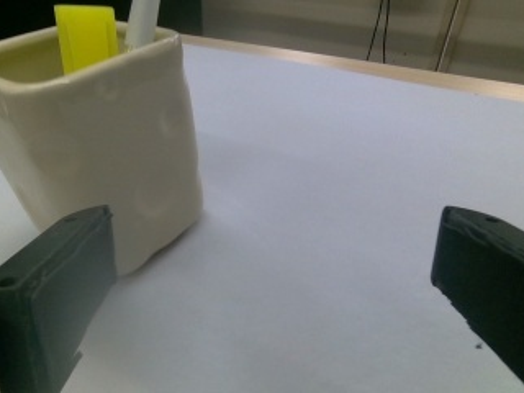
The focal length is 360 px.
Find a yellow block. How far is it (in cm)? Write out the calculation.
Pixel: (87, 35)
Opposite edges: (60, 39), (115, 31)
Span in the image = √((115 - 60)² + (39 - 31)²) = 56 px
Actual span ≈ 2.3 cm
Distance = focal length · actual span / span in the image = 360 · 2.3 / 56 = 14.8 cm
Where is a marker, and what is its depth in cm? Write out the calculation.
Pixel: (138, 28)
Opposite edges: (128, 22), (154, 26)
Span in the image = √((154 - 128)² + (26 - 22)²) = 26 px
Actual span ≈ 1.1 cm
Distance = focal length · actual span / span in the image = 360 · 1.1 / 26 = 15.2 cm
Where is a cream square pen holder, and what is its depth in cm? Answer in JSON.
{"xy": [87, 131], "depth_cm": 13.3}
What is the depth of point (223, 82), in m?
0.388
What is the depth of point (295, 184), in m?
0.246
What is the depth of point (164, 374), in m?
0.150
